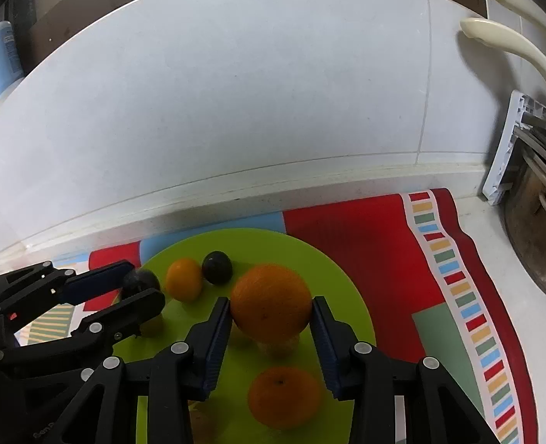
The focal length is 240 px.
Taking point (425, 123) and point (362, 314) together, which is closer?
point (362, 314)

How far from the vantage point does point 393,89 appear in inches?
6.78

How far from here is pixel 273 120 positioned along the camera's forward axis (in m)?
0.19

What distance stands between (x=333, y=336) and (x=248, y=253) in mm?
135

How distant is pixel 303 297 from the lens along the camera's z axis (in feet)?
0.34

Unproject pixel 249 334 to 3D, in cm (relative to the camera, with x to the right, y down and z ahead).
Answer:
(-1.1, 5.3, 10.2)

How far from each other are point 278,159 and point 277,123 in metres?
0.04

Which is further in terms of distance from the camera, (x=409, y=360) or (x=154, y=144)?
(x=154, y=144)

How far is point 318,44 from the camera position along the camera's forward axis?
0.478ft

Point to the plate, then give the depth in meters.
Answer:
(329, 278), 0.174 meters

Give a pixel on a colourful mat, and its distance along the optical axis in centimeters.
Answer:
[391,251], 19.8 centimeters

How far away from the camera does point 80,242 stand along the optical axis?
0.23 meters

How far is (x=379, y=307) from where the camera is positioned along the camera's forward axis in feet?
0.55

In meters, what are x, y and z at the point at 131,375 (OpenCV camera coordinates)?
(-0.048, 0.051, 0.058)

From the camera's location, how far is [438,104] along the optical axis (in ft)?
0.59

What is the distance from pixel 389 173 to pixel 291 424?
0.23m

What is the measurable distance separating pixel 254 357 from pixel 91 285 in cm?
12.3

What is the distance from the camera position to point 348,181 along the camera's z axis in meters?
0.22

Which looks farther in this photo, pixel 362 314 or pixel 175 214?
pixel 175 214
